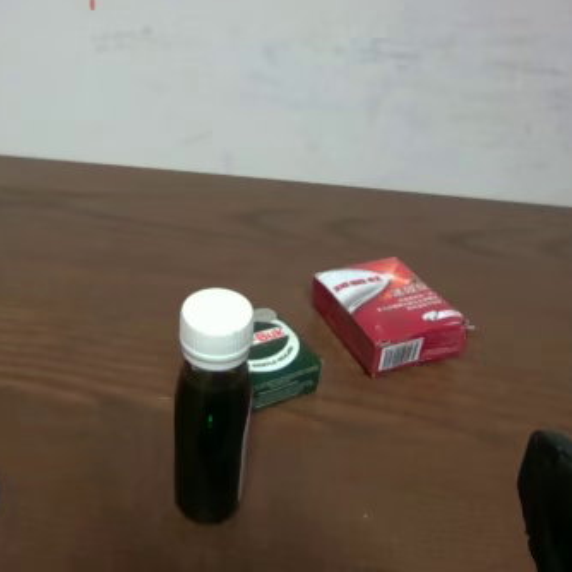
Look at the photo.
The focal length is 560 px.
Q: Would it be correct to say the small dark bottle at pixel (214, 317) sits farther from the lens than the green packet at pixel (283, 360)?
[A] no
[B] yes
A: A
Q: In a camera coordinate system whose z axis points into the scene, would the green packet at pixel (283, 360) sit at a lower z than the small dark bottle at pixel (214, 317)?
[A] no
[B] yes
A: A
